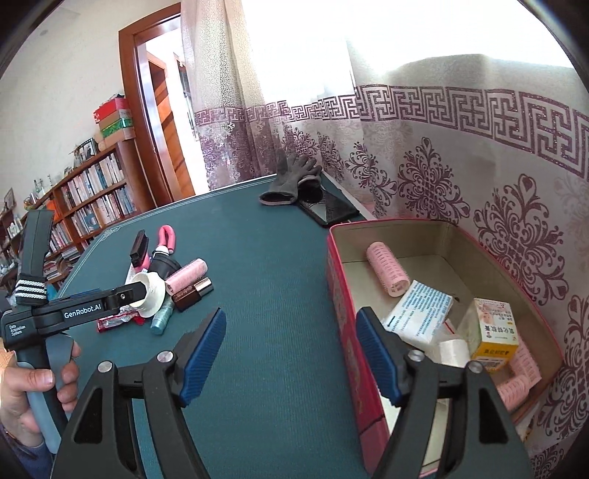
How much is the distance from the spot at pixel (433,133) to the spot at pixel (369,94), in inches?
Around 3.6 inches, point to point.
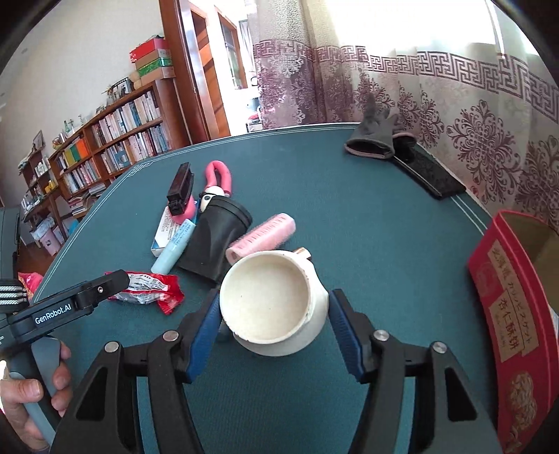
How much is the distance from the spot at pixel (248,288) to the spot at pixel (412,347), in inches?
Around 3.4 inches, point to point.
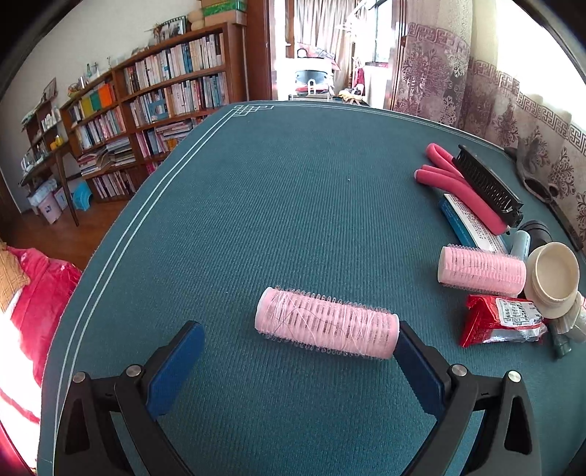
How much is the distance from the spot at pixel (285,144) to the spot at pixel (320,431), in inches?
Around 11.5 inches, point to point.
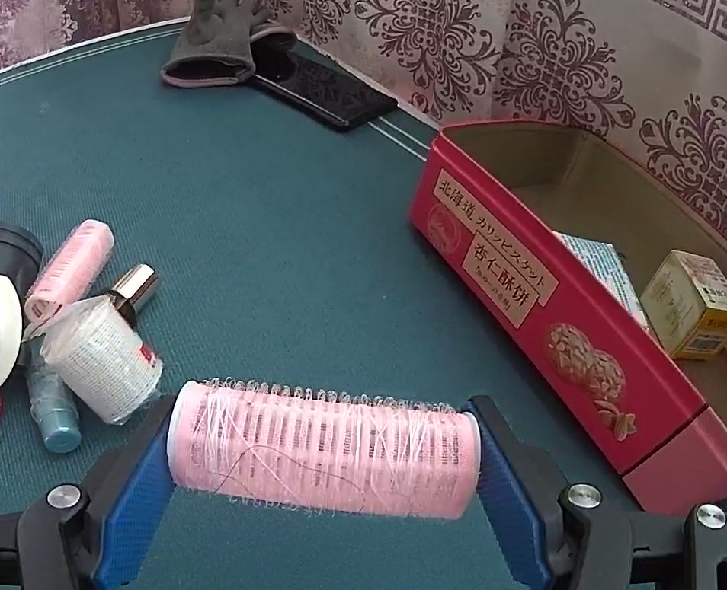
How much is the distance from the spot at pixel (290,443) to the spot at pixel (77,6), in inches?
Around 24.9 inches, point to point.
